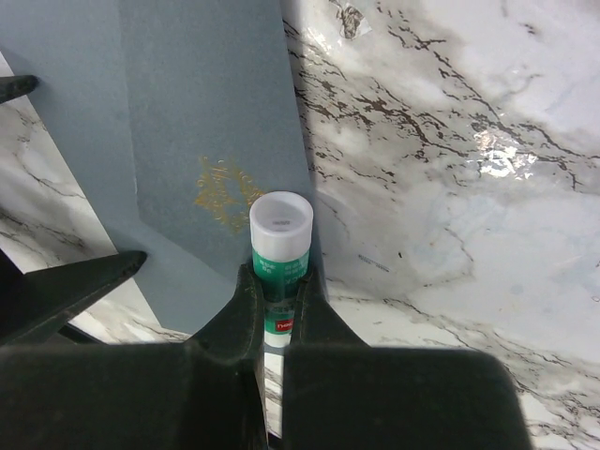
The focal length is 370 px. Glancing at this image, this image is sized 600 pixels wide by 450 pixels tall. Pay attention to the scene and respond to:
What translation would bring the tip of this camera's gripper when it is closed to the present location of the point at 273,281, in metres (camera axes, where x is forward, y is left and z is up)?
(-0.027, 0.004, 0.002)

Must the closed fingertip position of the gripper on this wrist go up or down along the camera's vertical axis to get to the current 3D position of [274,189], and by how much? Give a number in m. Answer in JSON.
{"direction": "up", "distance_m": 0.032}

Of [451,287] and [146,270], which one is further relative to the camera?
[146,270]

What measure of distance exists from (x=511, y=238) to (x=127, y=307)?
0.210 m

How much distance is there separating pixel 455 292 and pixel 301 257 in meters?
0.059

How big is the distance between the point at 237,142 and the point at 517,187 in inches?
3.32

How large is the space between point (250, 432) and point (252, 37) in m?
0.093

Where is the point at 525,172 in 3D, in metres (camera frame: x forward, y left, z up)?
(0.098, -0.060, 0.015)

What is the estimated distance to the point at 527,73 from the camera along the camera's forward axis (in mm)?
84

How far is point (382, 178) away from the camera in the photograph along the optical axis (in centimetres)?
11.3

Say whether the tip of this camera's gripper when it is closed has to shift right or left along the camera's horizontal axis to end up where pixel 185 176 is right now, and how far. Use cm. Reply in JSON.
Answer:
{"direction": "left", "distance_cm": 3.8}

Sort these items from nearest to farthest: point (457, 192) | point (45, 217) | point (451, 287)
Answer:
point (457, 192)
point (451, 287)
point (45, 217)

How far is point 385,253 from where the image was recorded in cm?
13.2

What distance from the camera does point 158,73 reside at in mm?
113

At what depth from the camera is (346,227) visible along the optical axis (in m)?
0.130

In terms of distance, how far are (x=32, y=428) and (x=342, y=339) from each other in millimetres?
58

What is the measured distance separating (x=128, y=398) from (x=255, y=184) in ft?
0.331

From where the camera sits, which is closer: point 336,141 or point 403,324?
point 336,141

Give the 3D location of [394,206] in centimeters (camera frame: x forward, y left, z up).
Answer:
(11.8, -2.9, 0.7)

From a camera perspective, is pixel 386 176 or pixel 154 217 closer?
pixel 386 176

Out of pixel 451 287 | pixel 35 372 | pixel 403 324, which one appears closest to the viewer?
pixel 35 372

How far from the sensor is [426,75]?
9.1cm

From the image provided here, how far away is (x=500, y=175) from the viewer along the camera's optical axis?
0.331 feet

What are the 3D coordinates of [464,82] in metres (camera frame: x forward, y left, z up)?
(0.089, -0.040, 0.035)

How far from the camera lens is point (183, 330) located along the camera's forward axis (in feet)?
0.712

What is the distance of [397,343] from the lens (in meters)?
0.162

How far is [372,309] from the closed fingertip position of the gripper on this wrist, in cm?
3.8
